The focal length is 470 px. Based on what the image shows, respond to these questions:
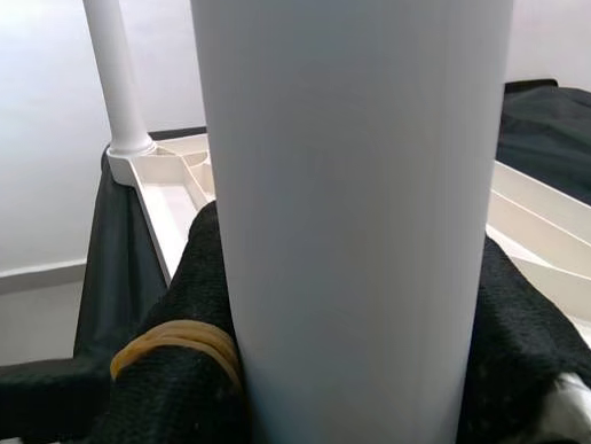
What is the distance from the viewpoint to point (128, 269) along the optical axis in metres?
0.378

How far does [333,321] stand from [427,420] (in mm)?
20

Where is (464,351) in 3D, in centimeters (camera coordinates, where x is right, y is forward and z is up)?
(2.2, 6.1, -1.7)

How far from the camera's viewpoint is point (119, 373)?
61 mm

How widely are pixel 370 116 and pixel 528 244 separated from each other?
371mm

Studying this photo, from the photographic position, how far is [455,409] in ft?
0.208

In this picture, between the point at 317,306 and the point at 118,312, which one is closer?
the point at 317,306

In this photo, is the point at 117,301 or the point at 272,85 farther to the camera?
the point at 117,301

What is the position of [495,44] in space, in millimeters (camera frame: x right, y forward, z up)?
(26, 60, 23)

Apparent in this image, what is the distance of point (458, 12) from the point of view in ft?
0.182

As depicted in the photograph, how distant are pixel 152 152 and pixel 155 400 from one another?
48.2 centimetres

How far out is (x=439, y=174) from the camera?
6.1cm

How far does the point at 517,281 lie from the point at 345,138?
3.3 centimetres

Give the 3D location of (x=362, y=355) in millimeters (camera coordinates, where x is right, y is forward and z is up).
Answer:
(8, 56, -16)

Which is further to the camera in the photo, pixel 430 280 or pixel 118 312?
pixel 118 312

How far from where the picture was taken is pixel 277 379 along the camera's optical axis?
0.196 ft

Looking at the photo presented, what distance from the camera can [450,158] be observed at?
0.062 metres

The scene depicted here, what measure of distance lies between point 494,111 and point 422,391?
0.128ft

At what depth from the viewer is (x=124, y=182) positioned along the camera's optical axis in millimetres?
503

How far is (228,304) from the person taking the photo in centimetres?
6.5
